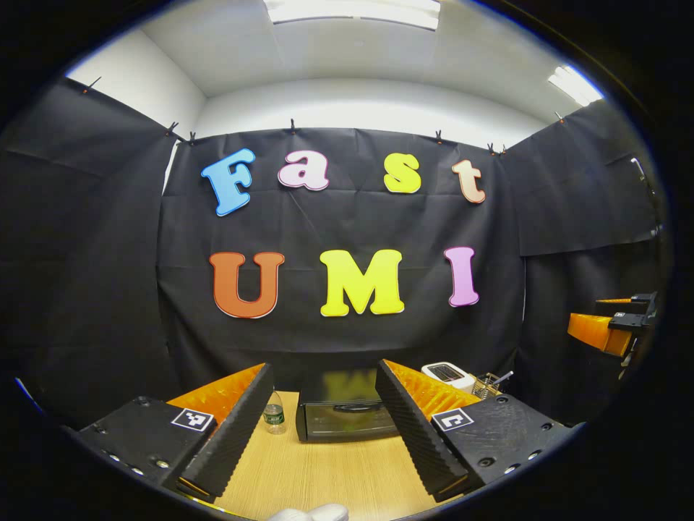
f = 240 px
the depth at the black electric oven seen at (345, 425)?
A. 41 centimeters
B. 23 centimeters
A
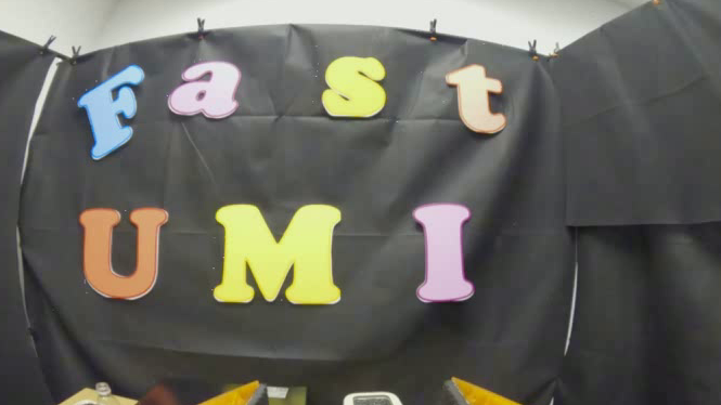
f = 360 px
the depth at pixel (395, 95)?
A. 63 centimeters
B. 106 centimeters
B
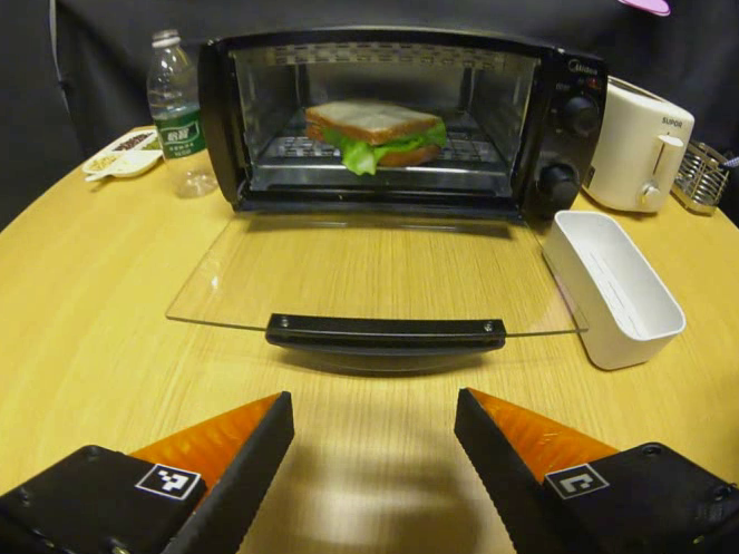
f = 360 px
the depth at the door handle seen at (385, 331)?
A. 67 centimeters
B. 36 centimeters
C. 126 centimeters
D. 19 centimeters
D
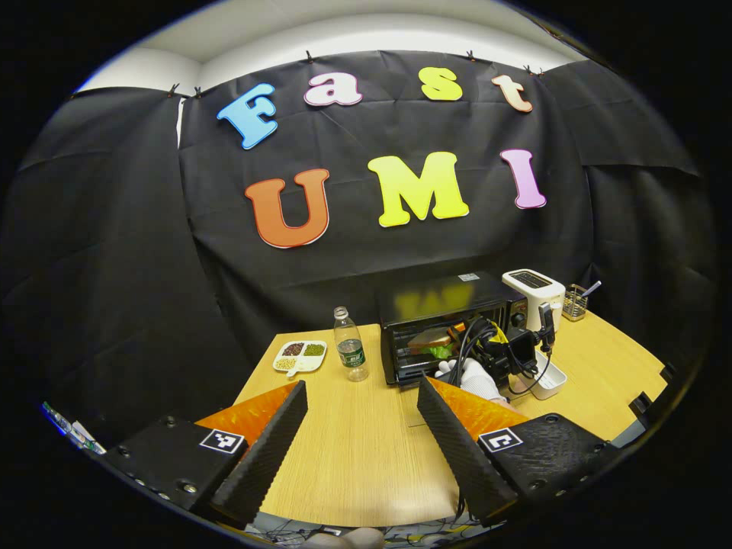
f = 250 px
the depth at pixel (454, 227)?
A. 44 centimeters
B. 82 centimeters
B
